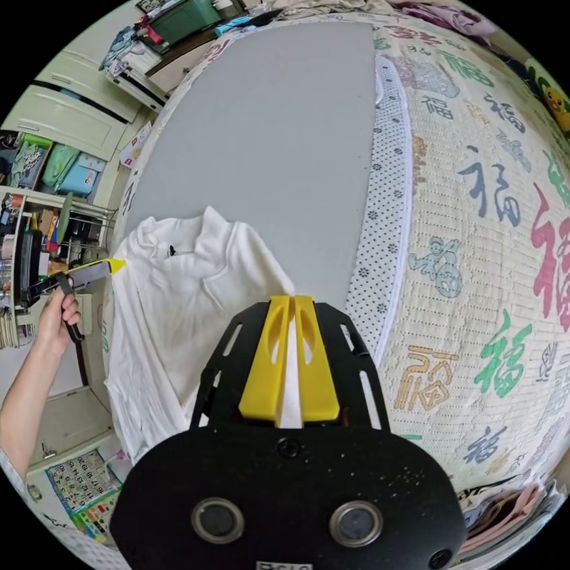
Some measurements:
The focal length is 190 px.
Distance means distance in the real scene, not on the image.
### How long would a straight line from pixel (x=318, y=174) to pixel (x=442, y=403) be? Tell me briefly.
Estimated: 34.7 centimetres.

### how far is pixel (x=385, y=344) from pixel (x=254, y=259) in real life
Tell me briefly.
Looks like 18.7 centimetres.

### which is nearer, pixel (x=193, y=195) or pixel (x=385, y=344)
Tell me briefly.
Pixel (x=385, y=344), I think.

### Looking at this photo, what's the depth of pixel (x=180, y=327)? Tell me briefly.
Roughly 26.9 centimetres.

